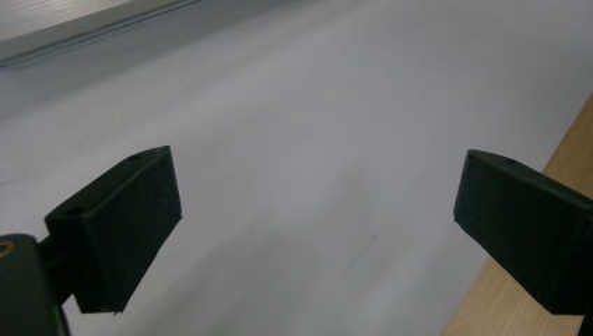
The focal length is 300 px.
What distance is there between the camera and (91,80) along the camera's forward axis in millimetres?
174

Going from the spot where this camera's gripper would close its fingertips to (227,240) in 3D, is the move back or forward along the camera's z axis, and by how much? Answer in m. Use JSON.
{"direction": "forward", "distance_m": 0.022}

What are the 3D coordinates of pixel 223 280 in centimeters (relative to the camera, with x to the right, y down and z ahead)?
(-3.0, 4.6, 12.4)

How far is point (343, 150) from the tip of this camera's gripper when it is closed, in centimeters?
6.1

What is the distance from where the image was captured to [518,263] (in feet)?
0.238

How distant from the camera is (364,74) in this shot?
0.681 feet

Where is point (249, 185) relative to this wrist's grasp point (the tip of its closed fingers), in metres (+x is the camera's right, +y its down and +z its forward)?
(-0.033, 0.007, 0.038)

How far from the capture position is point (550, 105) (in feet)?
0.715

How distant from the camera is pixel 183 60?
19.2 cm

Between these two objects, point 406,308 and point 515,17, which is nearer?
point 406,308

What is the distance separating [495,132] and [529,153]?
0.075ft

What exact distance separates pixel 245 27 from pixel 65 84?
0.119 meters

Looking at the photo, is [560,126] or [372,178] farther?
[560,126]

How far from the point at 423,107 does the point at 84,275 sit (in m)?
0.195

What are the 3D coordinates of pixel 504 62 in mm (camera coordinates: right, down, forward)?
(165, -84, 239)

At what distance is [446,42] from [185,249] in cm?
24.4

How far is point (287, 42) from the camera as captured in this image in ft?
0.708

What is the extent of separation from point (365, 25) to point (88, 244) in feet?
0.788

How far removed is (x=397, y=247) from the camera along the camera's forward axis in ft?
0.466

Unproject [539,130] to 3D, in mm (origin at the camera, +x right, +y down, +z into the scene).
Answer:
(162, -25, 201)

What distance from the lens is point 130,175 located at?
76mm

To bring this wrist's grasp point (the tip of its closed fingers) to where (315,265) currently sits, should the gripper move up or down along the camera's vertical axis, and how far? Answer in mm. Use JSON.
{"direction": "down", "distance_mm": 40}

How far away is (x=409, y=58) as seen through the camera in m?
0.225

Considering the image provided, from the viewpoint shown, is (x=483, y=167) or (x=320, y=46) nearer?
(x=483, y=167)

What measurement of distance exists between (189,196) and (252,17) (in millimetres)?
153

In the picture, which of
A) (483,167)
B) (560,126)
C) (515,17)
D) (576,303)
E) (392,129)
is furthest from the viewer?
(515,17)

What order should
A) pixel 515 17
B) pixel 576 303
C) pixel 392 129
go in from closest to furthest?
1. pixel 576 303
2. pixel 392 129
3. pixel 515 17
